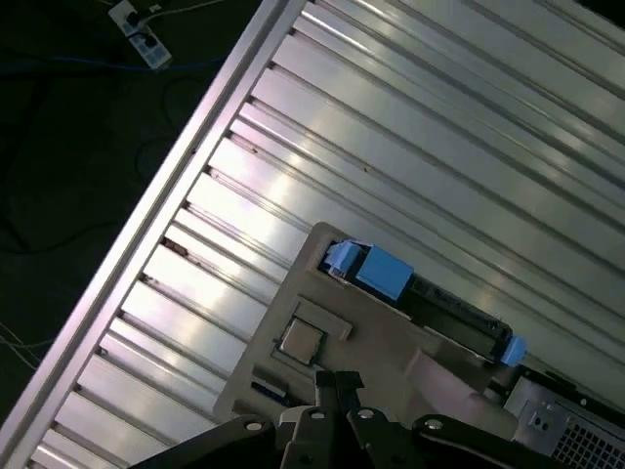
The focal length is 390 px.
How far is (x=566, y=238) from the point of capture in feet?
1.24

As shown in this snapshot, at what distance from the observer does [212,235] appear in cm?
36.9

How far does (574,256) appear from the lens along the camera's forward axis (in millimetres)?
379

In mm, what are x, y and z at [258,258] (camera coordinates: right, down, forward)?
(-50, 17, 370)

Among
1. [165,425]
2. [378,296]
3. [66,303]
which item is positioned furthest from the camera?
[66,303]

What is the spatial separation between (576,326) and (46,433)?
0.52 metres

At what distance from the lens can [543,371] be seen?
1.227ft

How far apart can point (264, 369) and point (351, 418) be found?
0.26 meters

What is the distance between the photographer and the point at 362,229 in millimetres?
373

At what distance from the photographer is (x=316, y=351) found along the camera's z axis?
1.155 feet

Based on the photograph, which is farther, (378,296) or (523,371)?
(523,371)

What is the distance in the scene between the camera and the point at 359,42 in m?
0.38

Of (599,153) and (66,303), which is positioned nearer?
(599,153)

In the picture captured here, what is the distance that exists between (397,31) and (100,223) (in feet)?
3.53

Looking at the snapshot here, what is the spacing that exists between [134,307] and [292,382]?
0.17 m

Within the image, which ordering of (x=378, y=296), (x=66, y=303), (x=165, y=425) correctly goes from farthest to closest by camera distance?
(x=66, y=303)
(x=165, y=425)
(x=378, y=296)

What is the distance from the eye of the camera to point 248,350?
358 millimetres

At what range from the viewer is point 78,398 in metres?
0.36

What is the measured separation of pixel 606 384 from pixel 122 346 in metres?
0.47

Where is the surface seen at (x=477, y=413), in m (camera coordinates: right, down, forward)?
(0.098, 0.103, 0.227)

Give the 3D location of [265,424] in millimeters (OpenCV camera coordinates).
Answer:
(-13, 52, 109)

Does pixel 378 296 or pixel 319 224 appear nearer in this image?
pixel 378 296

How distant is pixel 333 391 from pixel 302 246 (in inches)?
8.98
